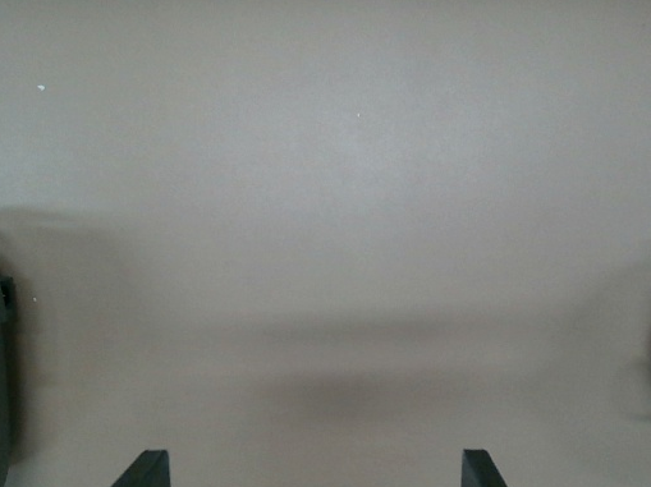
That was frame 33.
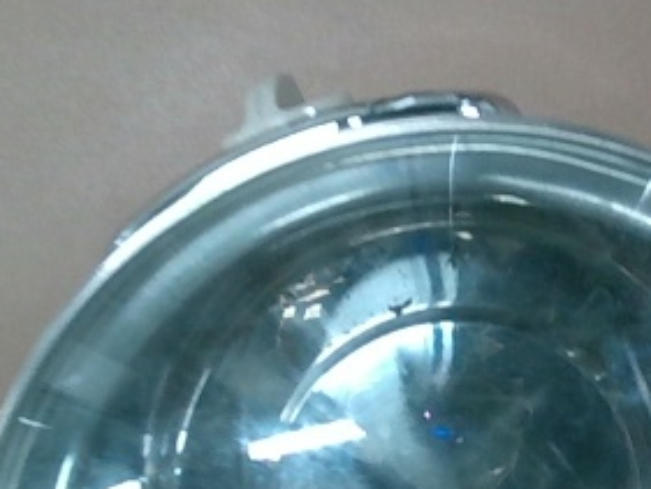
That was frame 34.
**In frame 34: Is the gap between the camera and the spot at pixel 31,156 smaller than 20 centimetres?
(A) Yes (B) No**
B

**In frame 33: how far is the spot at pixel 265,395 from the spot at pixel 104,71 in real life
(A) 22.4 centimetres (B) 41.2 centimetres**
B

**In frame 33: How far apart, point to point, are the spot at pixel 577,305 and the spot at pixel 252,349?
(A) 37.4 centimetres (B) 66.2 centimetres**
A

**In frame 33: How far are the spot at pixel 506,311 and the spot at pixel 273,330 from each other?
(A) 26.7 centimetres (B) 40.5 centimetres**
A

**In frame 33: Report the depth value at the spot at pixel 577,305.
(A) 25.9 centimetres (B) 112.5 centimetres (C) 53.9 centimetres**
C

